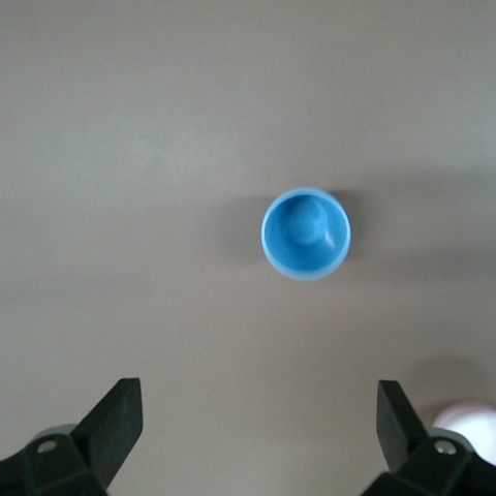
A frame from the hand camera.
fingertip plane to the pink bowl at pixel (x=482, y=426): 12.2 inches
lateral and vertical TCP move to the pink bowl at pixel (x=482, y=426): right by 10.0 inches / down by 7.1 inches
